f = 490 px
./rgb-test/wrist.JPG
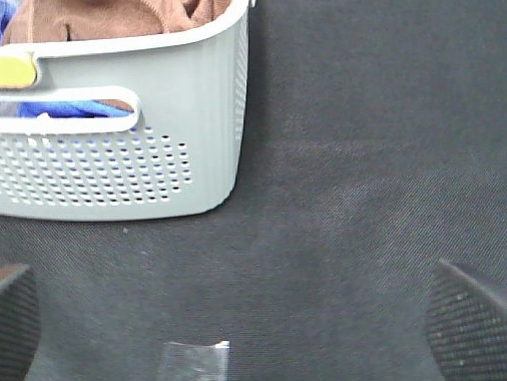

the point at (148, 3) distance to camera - 42.9 centimeters.
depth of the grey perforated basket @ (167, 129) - 32.8 centimeters.
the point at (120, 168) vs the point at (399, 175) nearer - The point at (120, 168).
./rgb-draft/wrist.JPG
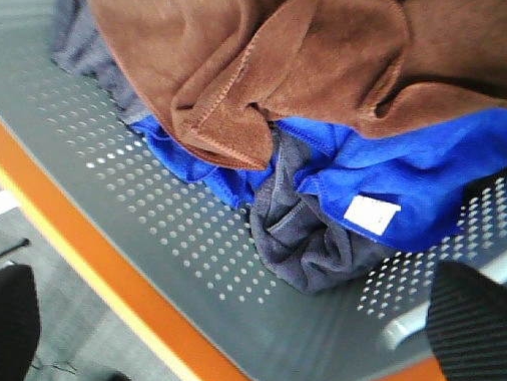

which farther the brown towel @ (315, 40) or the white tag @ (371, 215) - The white tag.
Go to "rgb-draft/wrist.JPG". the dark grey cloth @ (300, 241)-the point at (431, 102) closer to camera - The point at (431, 102).
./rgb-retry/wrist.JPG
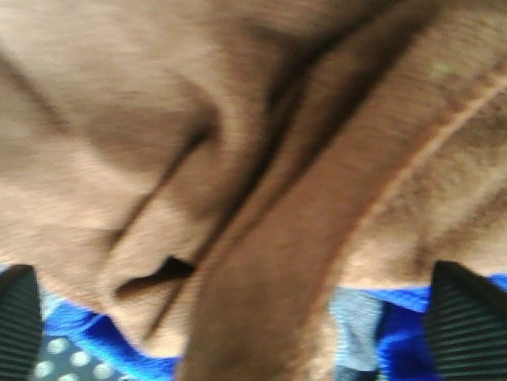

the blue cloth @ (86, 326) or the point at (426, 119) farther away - The blue cloth @ (86, 326).
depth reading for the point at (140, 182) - 14.7 centimeters.
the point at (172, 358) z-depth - 20.3 centimeters.
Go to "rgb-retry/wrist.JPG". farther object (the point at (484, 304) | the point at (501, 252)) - The point at (501, 252).
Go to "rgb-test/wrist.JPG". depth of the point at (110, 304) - 38.1 centimeters.
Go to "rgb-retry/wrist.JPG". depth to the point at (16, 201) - 16.1 centimeters.
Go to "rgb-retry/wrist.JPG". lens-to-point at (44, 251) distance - 17.7 centimeters.
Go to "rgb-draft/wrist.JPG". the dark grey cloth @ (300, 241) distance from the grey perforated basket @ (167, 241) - 10.3 centimeters.
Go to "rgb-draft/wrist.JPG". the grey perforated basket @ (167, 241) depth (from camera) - 32.3 centimeters.
